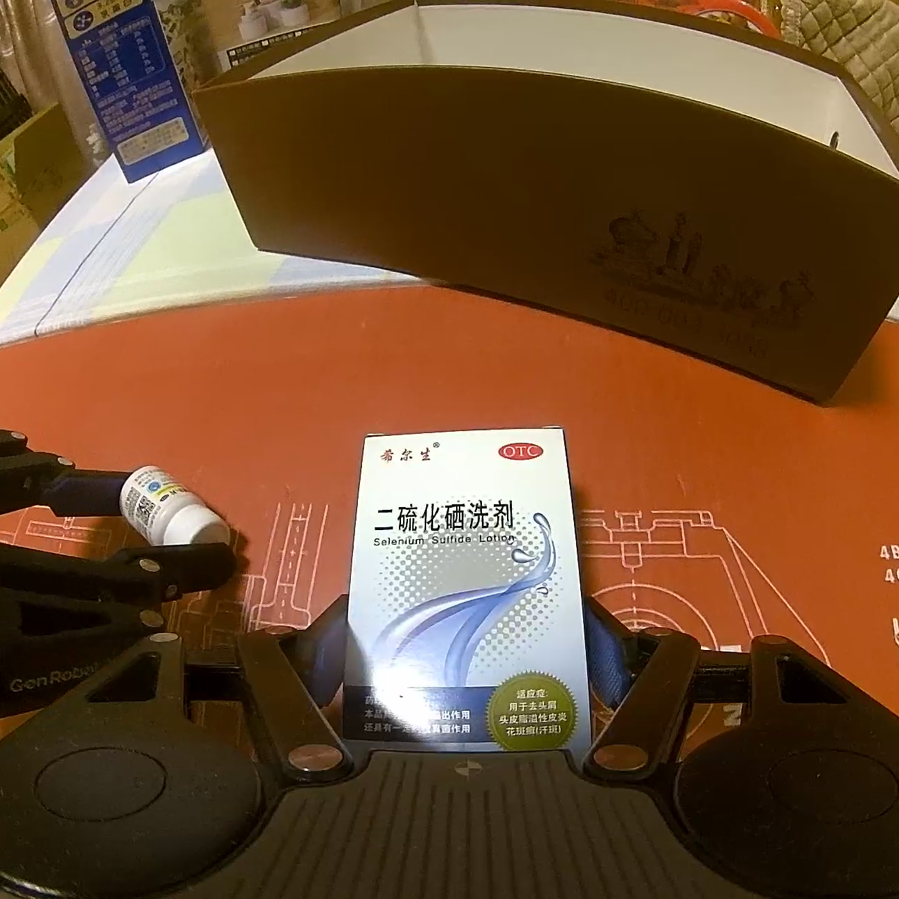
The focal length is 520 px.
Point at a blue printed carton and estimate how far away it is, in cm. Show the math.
Pixel: (466, 631)
Edges: (349, 593), (580, 593)
Size in pixels = 580 - 349 = 231 px
True size ~ 5.7 cm
Depth = focal length * true size / size in pixels = 520 * 5.7 / 231 = 12.8 cm
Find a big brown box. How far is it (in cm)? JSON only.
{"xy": [691, 184], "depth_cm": 15.2}
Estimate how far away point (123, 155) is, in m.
0.358
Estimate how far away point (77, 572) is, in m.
0.110
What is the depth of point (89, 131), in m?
1.073
